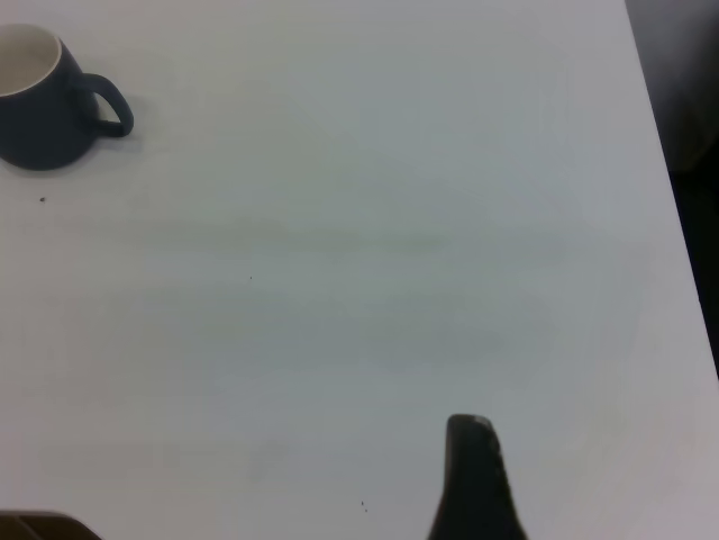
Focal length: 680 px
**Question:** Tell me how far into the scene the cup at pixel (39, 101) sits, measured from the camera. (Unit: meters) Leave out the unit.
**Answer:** 0.51

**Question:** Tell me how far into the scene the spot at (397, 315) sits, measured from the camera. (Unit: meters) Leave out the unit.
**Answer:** 0.51

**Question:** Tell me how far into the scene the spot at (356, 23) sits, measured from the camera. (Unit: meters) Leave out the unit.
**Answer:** 0.64

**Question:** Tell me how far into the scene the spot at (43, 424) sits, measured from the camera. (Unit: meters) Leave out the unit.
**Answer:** 0.47

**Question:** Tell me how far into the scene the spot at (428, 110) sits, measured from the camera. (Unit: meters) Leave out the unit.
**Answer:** 0.59

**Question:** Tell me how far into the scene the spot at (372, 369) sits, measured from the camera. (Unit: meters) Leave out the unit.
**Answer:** 0.49

